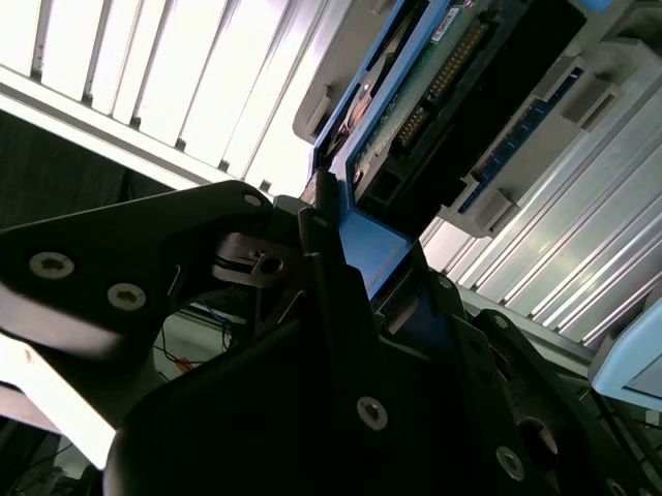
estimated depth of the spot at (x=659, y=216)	0.38 m
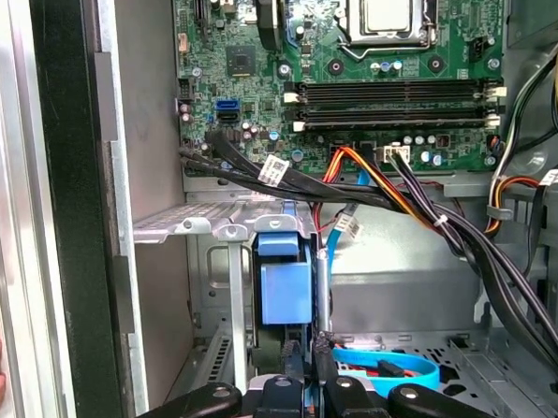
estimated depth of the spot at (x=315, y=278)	0.16 m
